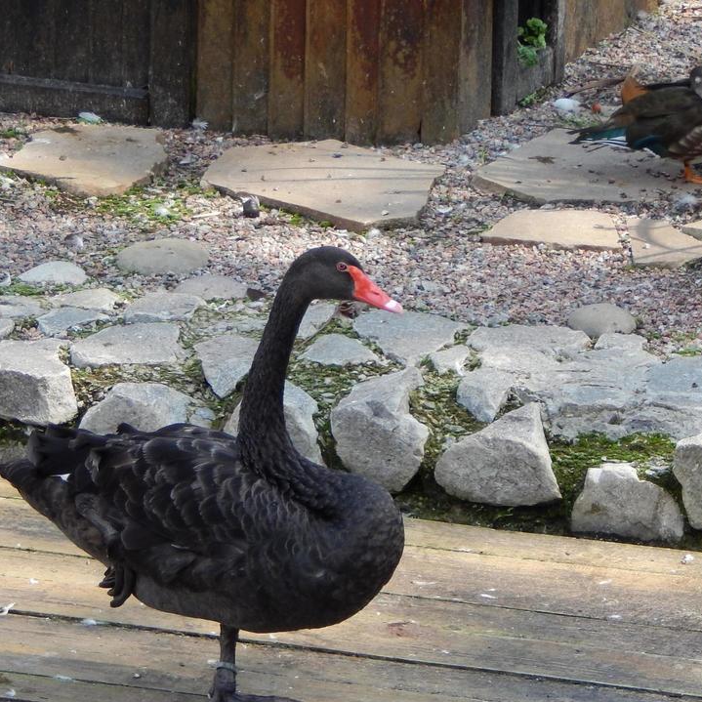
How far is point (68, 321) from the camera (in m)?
10.297
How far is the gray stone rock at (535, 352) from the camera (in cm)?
994.5
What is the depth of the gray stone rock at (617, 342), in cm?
1003.9
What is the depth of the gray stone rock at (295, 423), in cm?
921.9
